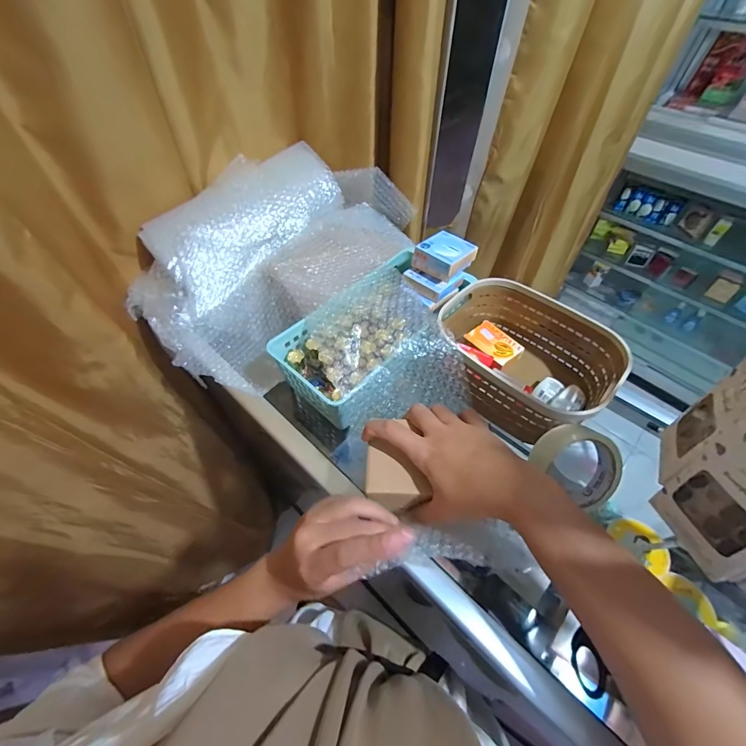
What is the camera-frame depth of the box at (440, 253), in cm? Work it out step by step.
Opposite edges: (416, 245), (467, 267)
Real size across the view ≈ 8.0 cm
Size in pixels = sqrt((467 - 416)^2 + (267 - 245)^2) = 56 px
Focal length ≈ 340 px
Depth = focal length * real size / size in pixels = 340 * 8.0 / 56 = 48.6 cm
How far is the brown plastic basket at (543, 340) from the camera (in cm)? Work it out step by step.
Opposite edges: (438, 312), (608, 404)
Real size across the view ≈ 26.1 cm
Size in pixels = sqrt((608 - 438)^2 + (404 - 312)^2) = 193 px
Depth = focal length * real size / size in pixels = 340 * 26.1 / 193 = 46.0 cm
